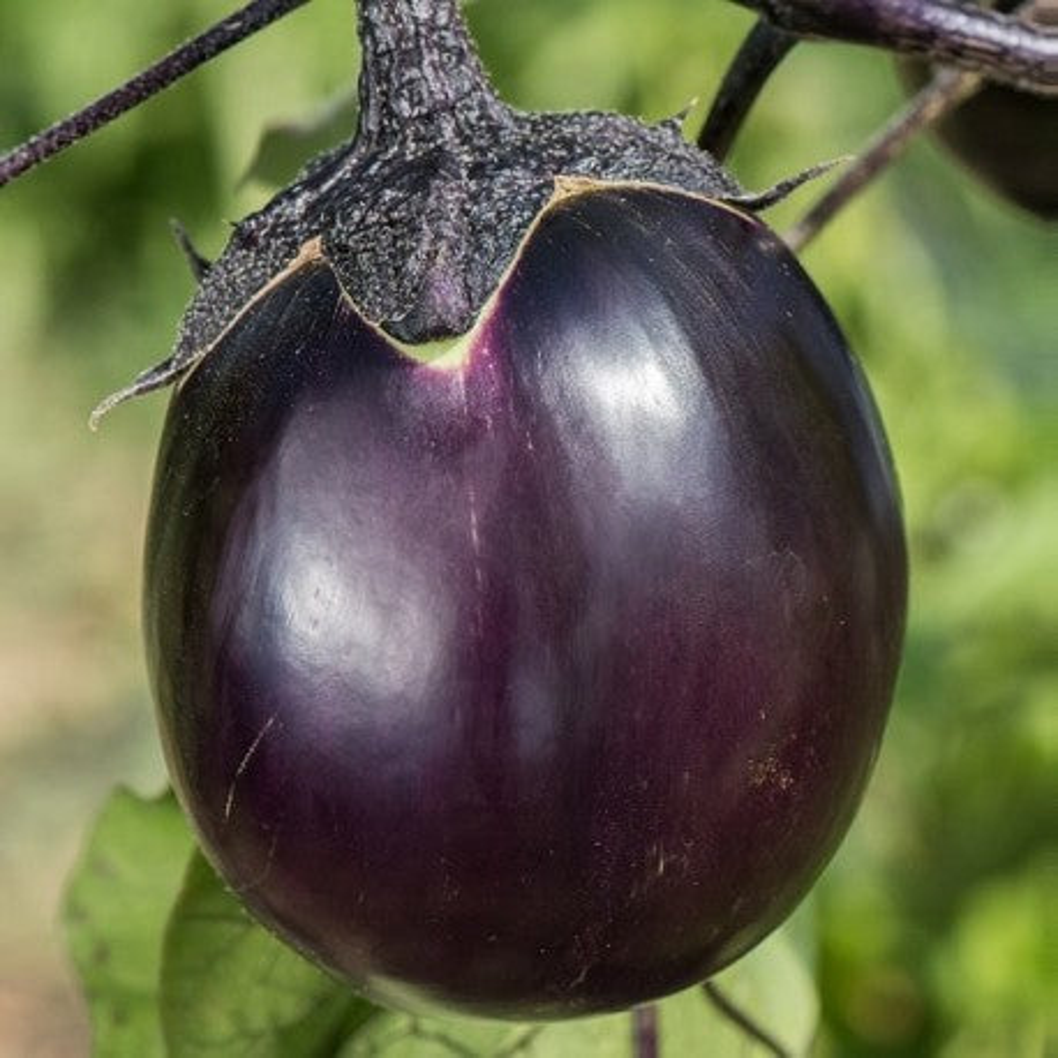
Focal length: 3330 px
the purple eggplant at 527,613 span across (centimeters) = 11.3
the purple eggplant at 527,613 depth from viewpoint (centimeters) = 46.9
